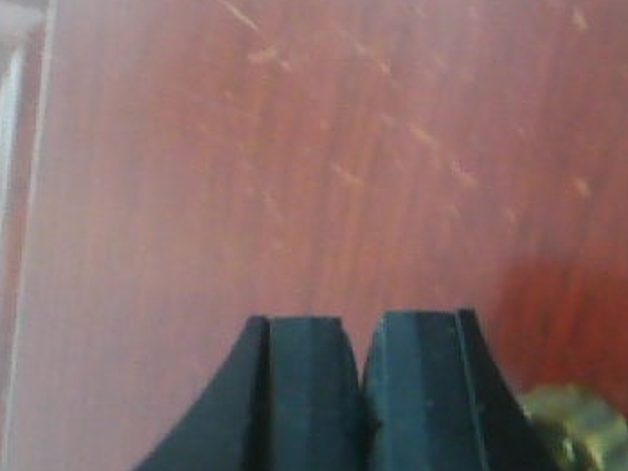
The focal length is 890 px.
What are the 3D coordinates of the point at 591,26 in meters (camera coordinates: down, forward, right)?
(-0.030, 0.123, 0.040)

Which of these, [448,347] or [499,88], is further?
[499,88]

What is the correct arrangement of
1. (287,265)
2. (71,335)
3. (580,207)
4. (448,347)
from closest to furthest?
(448,347), (580,207), (287,265), (71,335)

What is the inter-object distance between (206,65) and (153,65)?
23 millimetres

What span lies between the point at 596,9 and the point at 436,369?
0.195ft

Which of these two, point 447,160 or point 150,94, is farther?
point 150,94

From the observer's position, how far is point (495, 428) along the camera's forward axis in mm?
89

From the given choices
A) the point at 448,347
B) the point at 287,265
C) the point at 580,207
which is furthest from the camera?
the point at 287,265

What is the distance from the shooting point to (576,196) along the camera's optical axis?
5.05 inches

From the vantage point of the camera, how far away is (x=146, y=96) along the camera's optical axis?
0.731 feet

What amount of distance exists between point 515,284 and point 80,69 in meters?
0.157

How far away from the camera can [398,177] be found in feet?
0.517

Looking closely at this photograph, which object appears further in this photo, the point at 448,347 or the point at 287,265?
the point at 287,265

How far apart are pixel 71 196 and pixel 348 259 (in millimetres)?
120

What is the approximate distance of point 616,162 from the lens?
0.401 ft

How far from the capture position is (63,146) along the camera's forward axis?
26.2 centimetres

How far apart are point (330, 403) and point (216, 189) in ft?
0.369

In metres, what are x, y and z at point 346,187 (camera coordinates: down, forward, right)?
(-0.009, 0.169, 0.006)

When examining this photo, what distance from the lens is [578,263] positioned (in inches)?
5.08

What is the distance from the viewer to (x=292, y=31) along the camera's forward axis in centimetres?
17.6

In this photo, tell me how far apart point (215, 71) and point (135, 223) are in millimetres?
54

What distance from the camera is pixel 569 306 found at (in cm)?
13.1

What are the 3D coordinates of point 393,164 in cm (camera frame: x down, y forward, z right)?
(-1.3, 15.8, 1.4)
